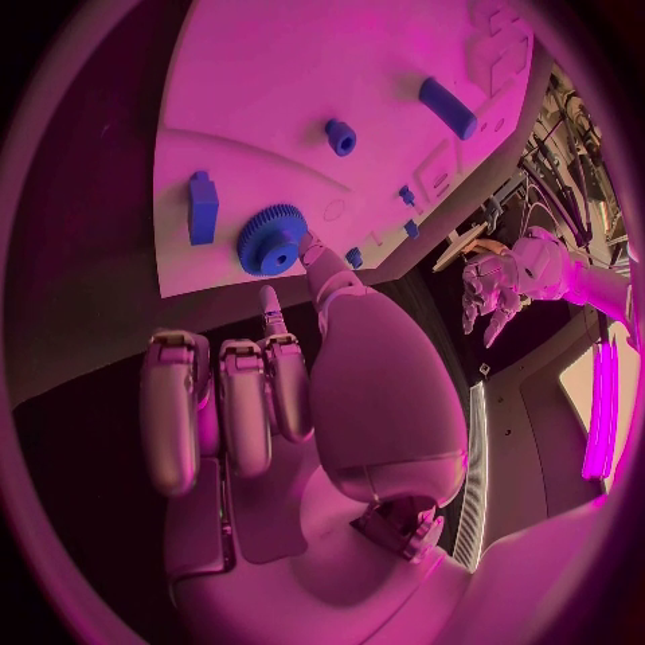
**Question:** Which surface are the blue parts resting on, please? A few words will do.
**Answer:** A pale board or tabletop

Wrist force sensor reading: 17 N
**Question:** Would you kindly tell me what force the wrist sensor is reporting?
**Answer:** The wrist force sensor is reporting 17 N.

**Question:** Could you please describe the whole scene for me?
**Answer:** A robotic hand in the foreground reaches towards a pale surface holding several blue parts of different shapes. Another robotic hand is visible on the right, with cables and equipment behind it. The whole view is tinted pink and magenta and framed by a round, wide-angle lens.

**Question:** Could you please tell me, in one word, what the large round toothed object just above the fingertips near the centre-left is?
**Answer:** Gear

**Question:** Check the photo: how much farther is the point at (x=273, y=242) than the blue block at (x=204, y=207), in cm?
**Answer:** Around 6.0 centimeters deeper.

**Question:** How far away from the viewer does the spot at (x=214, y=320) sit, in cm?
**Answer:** That's 20.2 centimeters.

